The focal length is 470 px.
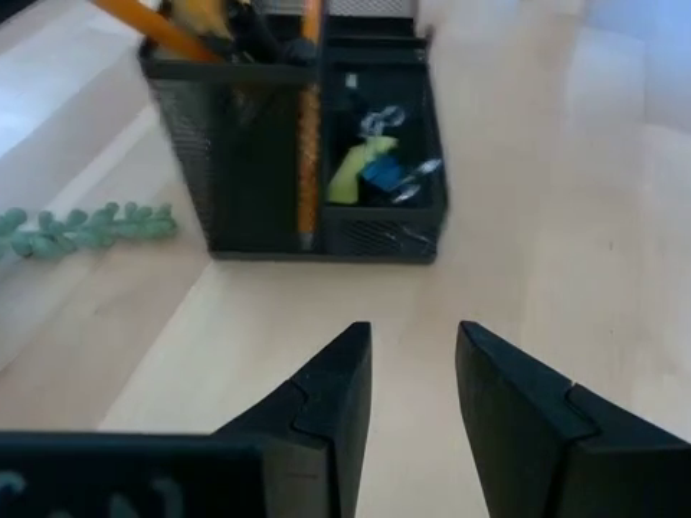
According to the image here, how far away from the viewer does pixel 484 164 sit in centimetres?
25.4

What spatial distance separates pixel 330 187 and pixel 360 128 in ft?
0.144

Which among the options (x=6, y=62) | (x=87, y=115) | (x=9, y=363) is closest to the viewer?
(x=9, y=363)

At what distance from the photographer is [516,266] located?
215 mm

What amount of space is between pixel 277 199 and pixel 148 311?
0.075m

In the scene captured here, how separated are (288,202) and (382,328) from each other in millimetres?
65

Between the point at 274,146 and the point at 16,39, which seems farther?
the point at 16,39

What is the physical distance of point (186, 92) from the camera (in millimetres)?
146

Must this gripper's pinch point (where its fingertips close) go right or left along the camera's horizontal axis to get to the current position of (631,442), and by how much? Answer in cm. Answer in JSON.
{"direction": "right", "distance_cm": 2.1}

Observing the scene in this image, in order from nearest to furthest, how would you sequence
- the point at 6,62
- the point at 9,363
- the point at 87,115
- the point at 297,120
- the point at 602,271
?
the point at 297,120, the point at 9,363, the point at 602,271, the point at 87,115, the point at 6,62

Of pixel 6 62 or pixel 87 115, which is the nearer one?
pixel 87 115

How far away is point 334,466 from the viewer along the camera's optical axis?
6.5cm

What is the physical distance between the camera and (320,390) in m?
0.071

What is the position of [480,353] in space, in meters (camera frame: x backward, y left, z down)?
(-0.085, -0.025, 0.017)

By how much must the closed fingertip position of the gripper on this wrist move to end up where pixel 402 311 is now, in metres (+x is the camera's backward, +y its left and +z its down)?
(-0.092, -0.011, 0.002)

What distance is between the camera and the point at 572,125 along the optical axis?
274 millimetres

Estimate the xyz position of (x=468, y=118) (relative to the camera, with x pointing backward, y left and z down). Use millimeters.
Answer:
(-277, -74, -84)

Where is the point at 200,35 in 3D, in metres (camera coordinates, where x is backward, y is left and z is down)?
(-0.143, 0.044, -0.068)

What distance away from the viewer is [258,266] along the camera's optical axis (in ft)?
0.705

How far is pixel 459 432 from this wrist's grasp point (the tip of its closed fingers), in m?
0.082

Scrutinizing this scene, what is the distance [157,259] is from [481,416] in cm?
17.6

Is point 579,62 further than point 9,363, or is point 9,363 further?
point 579,62

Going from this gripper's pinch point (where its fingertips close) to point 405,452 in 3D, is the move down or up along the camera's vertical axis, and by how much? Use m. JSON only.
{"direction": "down", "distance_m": 0.050}

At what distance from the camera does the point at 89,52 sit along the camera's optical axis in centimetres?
31.6

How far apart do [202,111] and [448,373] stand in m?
0.132

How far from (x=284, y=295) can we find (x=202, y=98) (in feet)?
0.296

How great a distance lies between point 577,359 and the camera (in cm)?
18.8
